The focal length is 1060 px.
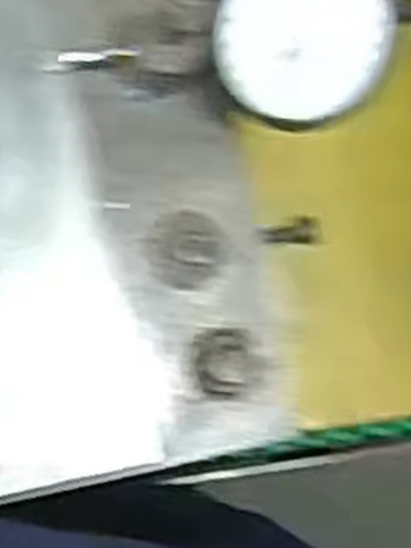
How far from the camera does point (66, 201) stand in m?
0.32

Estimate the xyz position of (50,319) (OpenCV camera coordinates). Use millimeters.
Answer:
(-46, 14, 314)

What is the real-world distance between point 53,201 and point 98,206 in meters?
0.01

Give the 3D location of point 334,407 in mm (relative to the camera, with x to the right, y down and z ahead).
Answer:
(59, 62, 500)

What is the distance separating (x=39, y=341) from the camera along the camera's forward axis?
0.31 meters

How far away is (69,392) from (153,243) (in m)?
0.05

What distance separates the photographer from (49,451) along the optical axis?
1.020 ft

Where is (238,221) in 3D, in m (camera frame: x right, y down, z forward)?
(0.010, -0.017, 0.339)

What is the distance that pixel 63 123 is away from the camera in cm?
31.8

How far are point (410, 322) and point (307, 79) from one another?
0.22 meters

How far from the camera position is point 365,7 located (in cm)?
31.3

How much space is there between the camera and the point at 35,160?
12.41 inches

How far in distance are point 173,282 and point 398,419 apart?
214mm

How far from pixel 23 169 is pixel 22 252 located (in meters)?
0.03

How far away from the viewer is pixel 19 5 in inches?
12.41

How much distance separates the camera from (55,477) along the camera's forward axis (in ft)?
1.02

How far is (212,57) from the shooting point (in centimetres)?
30.6
